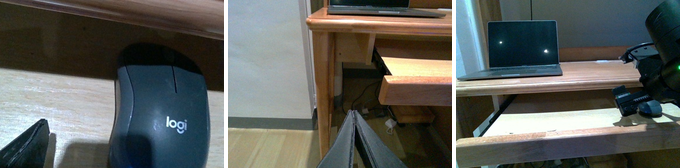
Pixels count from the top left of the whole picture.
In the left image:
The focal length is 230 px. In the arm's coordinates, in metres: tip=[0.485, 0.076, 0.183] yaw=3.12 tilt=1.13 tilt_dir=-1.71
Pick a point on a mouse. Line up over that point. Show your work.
Mouse: at (159, 127)
Spot straight below the gripper: (130, 139)
Error right in the picture: about 0.014 m
Error up in the picture: about 0.006 m
Picture right, in the arm's axes = (cos(yaw), sin(yaw)) = (cos(3.12), sin(3.12)) = (-1.000, 0.022)
Picture up, in the arm's axes = (-sin(yaw), cos(yaw)) = (-0.022, -1.000)
Move = error right * picture right + error up * picture up = 0.014 * (-1.000, 0.022) + 0.006 * (-0.022, -1.000) = (-0.014, -0.006) m
New position = tip + move = (0.485, 0.076) + (-0.014, -0.006) = (0.471, 0.070) m
Distance to move = sqrt((-0.014)^2 + (-0.006)^2) = 0.015 m
Lined up to begin with (within 0.02 m)? 0.015 < 0.02, so yes
